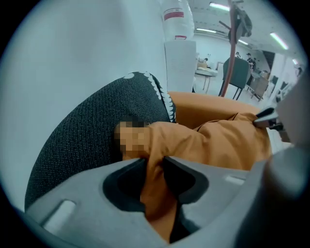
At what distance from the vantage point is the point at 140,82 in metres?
0.178

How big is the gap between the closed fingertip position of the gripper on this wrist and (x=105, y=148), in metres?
0.083

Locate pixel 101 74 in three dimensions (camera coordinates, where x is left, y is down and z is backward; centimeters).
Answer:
(11.5, -10.4, -11.9)

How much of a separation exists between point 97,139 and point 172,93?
12.26 inches

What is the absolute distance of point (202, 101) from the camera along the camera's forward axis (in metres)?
0.264

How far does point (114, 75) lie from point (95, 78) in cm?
5.5

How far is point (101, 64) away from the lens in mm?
111

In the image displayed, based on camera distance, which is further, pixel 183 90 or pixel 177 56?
pixel 183 90

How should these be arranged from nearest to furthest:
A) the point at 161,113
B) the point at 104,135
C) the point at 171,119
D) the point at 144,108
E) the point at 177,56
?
the point at 104,135 < the point at 144,108 < the point at 161,113 < the point at 171,119 < the point at 177,56

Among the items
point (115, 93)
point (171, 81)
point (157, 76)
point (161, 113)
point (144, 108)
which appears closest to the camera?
point (115, 93)

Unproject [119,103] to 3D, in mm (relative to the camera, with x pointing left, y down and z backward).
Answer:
(64, -34, -124)

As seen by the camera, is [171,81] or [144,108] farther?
[171,81]

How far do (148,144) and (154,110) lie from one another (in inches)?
4.42

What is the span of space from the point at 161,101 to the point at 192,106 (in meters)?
0.130

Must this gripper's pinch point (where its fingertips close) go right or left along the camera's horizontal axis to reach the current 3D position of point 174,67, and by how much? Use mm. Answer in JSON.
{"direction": "right", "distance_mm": 177}

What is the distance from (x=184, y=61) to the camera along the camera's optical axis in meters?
0.522

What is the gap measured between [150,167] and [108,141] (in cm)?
7.5

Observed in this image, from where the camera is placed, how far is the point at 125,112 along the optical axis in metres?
0.128

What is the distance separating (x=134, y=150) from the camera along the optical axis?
0.356 ft

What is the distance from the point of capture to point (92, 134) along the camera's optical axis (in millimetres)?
83

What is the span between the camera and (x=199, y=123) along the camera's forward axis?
303 mm

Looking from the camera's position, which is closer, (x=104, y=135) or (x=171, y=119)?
(x=104, y=135)

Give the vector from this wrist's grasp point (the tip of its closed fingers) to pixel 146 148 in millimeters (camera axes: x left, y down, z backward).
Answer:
(20, -13, 0)

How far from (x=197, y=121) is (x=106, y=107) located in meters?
0.333

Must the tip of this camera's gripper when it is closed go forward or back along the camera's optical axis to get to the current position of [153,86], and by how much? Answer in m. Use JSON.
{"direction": "forward", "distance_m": 0.114}

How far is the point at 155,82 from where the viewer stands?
0.766ft

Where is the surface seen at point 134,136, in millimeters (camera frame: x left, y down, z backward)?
(33, 22, -113)
